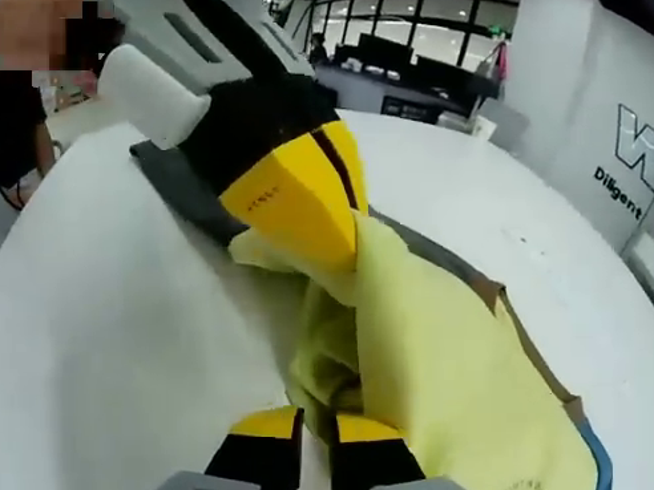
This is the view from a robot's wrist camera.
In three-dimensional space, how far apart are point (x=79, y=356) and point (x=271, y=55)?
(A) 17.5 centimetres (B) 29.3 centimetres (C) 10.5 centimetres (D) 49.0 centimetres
A
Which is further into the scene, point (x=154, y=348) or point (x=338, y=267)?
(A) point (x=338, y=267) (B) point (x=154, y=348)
B
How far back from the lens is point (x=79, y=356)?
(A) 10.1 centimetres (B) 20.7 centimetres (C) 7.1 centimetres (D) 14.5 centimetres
A
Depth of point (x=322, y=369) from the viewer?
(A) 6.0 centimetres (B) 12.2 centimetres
B
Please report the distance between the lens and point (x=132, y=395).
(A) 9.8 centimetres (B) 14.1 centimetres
A
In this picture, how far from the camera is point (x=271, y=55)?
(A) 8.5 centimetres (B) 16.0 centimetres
A
